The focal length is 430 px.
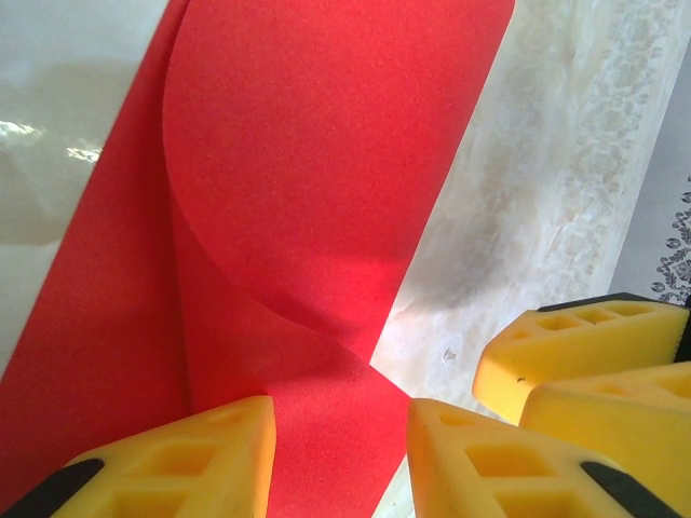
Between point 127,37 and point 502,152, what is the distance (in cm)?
14.7

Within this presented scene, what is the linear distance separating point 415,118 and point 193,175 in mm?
69

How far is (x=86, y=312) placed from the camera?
0.07 metres

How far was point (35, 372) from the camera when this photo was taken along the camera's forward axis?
64 millimetres

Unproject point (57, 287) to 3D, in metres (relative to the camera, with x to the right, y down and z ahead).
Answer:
(-0.042, 0.004, 0.064)

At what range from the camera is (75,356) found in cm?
6.8

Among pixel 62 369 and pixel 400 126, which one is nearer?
pixel 62 369

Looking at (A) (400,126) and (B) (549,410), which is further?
(A) (400,126)

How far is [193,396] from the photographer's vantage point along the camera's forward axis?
0.09m

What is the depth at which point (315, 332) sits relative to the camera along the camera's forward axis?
108 mm

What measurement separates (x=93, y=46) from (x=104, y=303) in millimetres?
39

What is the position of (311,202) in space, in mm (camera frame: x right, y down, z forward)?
(-6, -14, 98)

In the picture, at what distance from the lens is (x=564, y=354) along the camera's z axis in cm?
10.4

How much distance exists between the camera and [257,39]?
77 mm

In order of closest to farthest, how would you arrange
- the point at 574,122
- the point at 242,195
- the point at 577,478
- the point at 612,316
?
1. the point at 577,478
2. the point at 242,195
3. the point at 612,316
4. the point at 574,122

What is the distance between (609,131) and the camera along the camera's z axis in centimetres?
30.0

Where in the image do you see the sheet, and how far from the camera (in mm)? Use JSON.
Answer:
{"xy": [324, 162], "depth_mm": 98}
